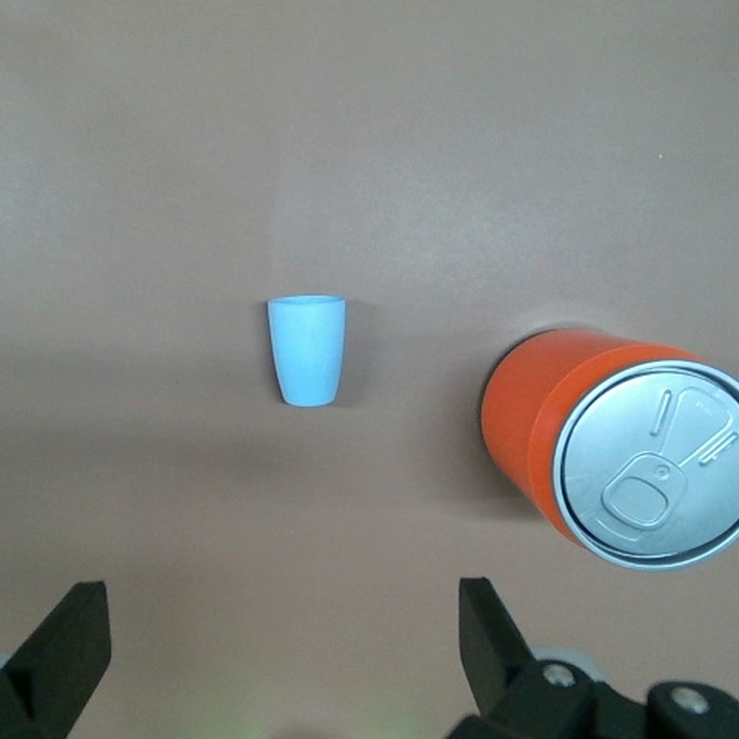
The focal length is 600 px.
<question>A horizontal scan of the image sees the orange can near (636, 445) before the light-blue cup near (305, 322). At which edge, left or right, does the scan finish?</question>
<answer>left</answer>
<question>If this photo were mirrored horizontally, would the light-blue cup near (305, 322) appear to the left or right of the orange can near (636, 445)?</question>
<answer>right</answer>
